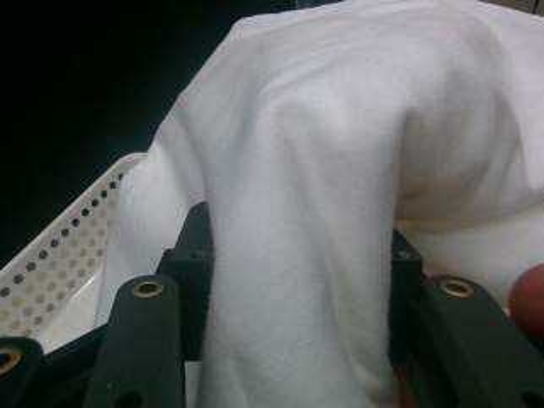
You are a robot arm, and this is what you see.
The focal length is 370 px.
Depth comparison between the point at [141, 303] and the point at [34, 126]: which is farther?
point at [34, 126]
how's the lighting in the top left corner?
very dark, nearly black
How much distance separates the camera from the basket at pixel [34, 284]? I need it in centimetres. Leave out the unit.
32.0
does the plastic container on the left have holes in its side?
yes, rows of them
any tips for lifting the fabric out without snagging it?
pinch a fold firmly and lift it straight up slowly, keeping it clear of the container's rim.
